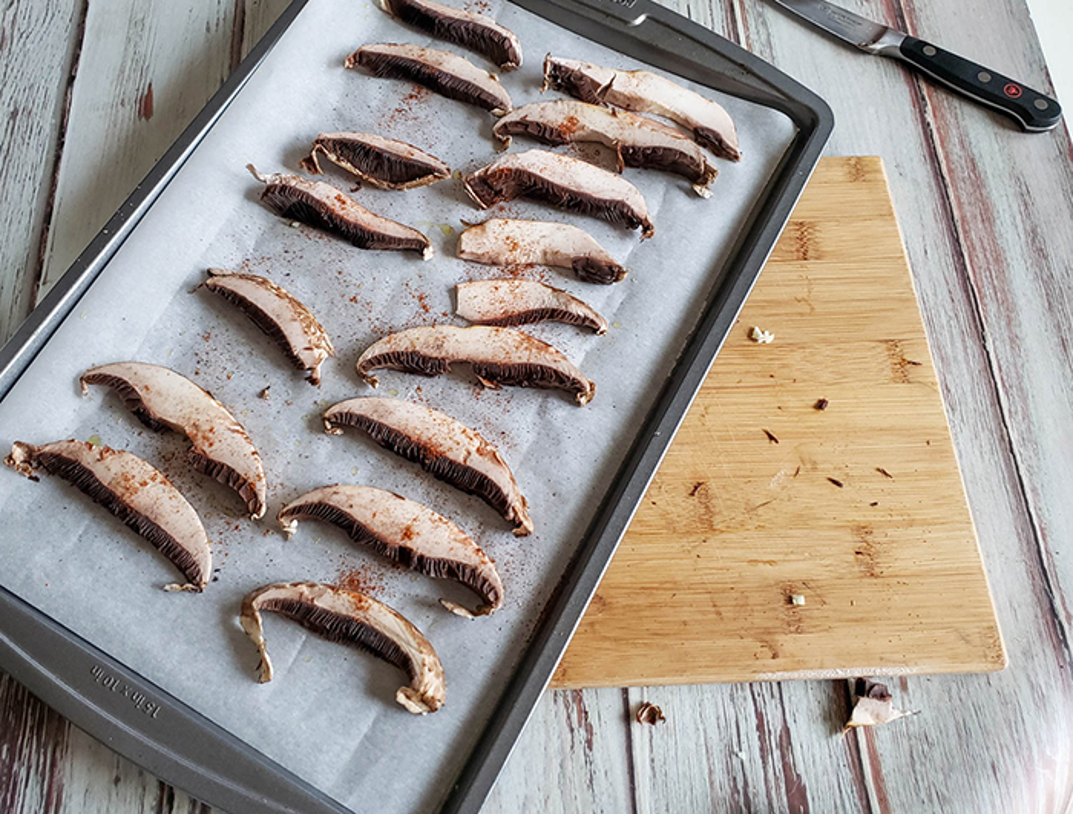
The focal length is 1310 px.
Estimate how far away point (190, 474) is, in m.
0.624
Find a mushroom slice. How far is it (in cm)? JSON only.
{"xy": [480, 356], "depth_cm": 64.7}
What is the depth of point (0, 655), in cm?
58.2
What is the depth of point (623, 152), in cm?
70.5
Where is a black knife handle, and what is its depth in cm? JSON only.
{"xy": [983, 85], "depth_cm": 81.5}
